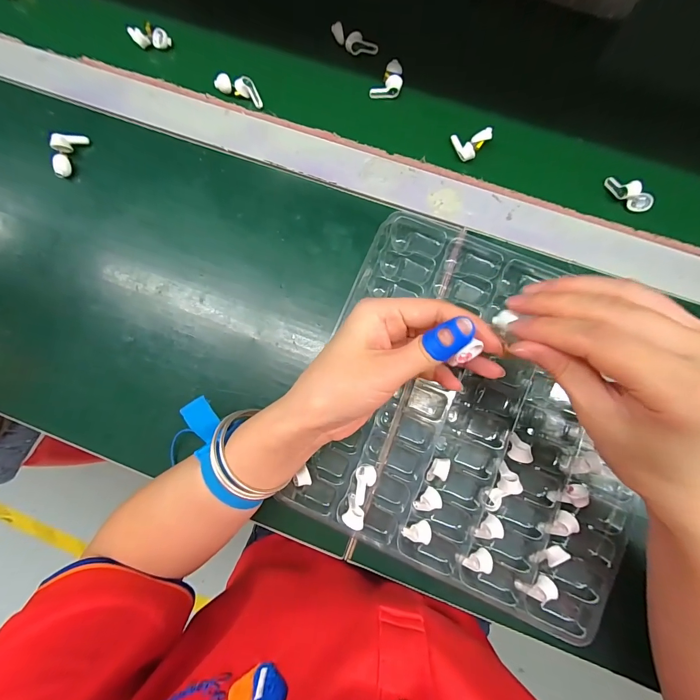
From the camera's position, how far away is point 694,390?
12.6 centimetres

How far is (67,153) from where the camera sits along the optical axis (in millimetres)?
325

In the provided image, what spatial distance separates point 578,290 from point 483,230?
159mm

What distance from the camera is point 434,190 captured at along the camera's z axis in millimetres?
309

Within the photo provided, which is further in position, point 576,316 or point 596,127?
point 596,127

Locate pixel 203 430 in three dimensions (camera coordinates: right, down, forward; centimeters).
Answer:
(-9.9, 5.5, 23.1)

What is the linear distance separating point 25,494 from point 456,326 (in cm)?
140.2

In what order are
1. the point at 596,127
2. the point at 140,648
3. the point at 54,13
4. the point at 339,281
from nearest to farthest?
1. the point at 140,648
2. the point at 339,281
3. the point at 54,13
4. the point at 596,127

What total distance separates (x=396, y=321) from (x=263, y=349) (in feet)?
0.486

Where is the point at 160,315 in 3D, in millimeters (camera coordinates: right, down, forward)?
(-172, -31, 308)

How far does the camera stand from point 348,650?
0.189m

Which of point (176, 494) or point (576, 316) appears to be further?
point (176, 494)

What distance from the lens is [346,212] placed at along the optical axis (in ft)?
1.014

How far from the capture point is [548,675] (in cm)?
87.4

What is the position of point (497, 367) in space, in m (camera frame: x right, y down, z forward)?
(0.087, 0.010, 0.201)

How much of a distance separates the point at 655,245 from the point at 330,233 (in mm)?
279

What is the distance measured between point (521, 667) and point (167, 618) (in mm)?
1114

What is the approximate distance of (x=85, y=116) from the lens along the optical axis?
0.336 m

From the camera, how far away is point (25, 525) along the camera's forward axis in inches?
40.73

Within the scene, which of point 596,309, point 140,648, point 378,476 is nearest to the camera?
point 596,309

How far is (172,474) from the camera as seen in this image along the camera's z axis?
239 mm

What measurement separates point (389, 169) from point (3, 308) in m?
0.390

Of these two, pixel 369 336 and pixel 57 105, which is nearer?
pixel 369 336
